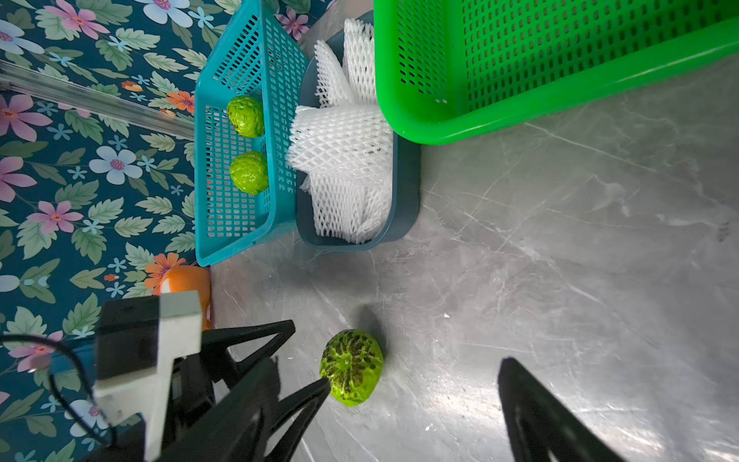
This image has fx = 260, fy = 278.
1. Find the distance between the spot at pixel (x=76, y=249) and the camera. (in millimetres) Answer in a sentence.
That's 564 mm.
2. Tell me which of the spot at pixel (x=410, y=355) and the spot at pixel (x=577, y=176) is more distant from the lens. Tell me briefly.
The spot at pixel (x=410, y=355), by depth.
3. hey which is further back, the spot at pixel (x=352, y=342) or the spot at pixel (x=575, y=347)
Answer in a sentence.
I think the spot at pixel (x=352, y=342).
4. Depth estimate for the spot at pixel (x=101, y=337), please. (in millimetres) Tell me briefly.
About 144 mm from the camera.
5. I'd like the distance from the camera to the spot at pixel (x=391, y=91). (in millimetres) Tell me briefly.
Somewhere near 217 mm.
